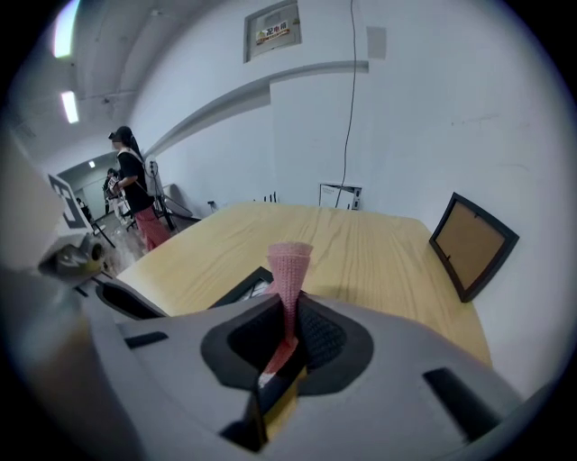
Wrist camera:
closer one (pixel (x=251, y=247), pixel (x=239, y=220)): Pixel (x=251, y=247).
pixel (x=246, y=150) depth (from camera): 117.7 cm.
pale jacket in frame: N.
